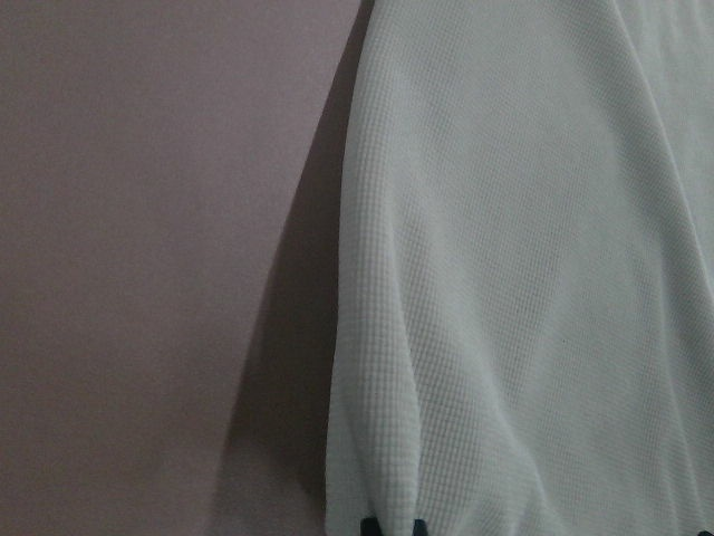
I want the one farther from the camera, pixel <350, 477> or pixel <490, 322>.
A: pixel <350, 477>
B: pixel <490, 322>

B

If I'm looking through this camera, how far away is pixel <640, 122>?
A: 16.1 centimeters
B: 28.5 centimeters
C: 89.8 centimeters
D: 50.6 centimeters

B

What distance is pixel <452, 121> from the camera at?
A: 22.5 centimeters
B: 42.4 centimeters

A

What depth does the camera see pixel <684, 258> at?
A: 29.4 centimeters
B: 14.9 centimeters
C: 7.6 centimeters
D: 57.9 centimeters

A

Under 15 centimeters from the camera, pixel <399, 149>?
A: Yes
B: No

B

